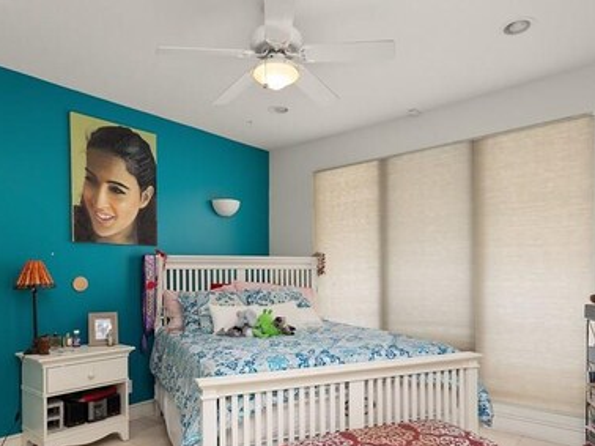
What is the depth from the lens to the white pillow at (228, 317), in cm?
344.9
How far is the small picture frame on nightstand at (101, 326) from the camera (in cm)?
348.6
